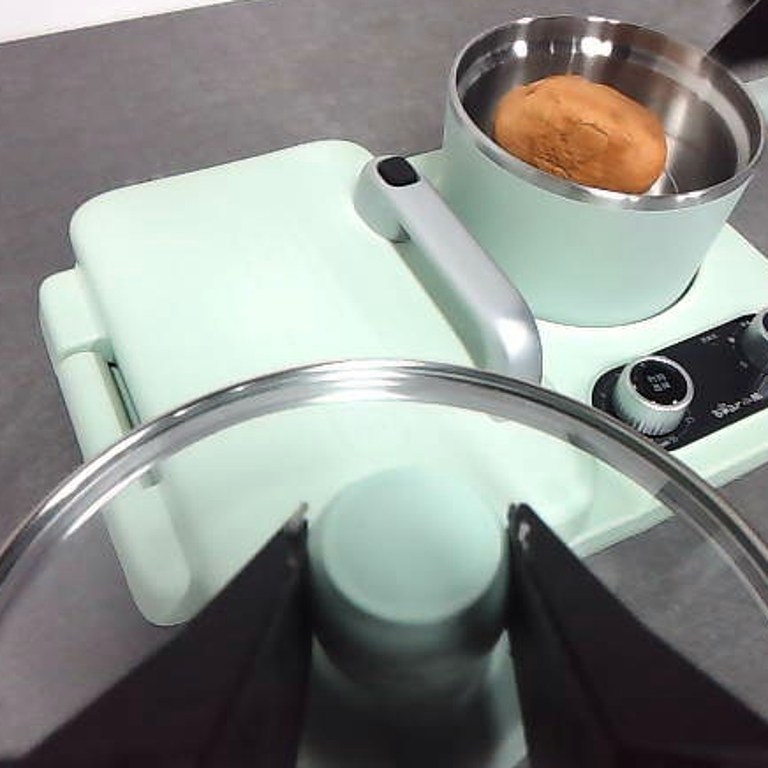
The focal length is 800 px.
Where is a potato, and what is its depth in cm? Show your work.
Location: (582, 132)
Endpoints: (499, 101), (667, 160)
Apparent size = √((667 − 499)² + (160 − 101)²) = 178 px
Physical size ≈ 9.2 cm
Distance from the camera = focal length × physical size ÷ apparent size = 800 × 9.2 ÷ 178 = 41.3 cm
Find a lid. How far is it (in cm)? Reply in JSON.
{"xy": [679, 531], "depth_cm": 17.4}
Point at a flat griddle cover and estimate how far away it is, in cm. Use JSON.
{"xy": [247, 284], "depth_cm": 37.4}
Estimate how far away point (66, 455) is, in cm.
40.6
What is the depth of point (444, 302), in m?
0.368
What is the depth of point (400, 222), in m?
0.369
